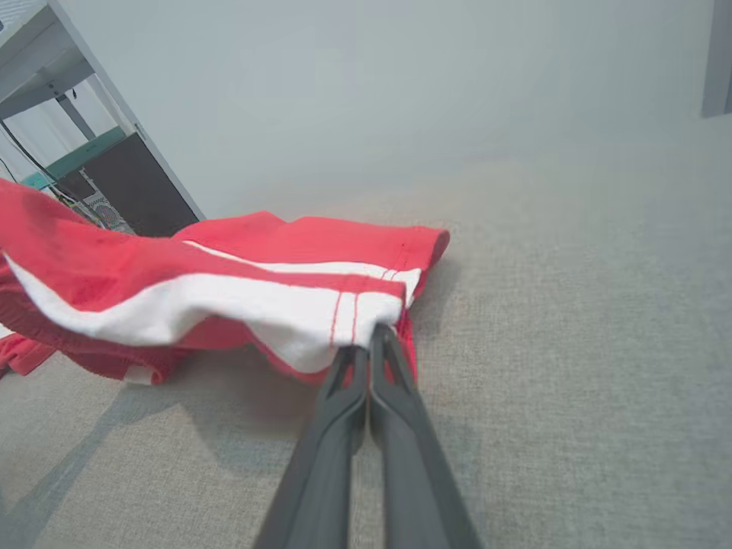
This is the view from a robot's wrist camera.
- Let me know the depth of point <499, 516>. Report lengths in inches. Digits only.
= 4.7
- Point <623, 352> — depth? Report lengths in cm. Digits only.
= 14.9
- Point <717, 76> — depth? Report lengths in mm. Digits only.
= 494
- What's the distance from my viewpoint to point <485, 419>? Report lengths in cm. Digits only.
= 14.7
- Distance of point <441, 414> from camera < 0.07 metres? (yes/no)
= no
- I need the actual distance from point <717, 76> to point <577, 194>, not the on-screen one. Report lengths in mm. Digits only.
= 450
